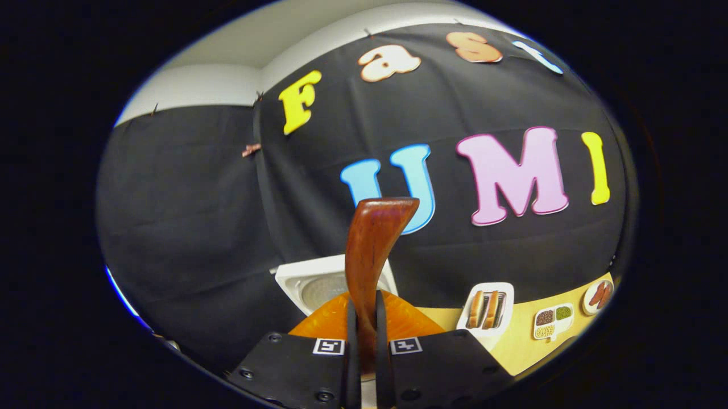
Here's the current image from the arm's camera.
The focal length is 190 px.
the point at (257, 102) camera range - 76.5cm.
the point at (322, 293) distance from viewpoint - 33.4cm.
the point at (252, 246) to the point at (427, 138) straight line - 98.1cm.
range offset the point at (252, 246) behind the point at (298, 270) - 51.8cm.
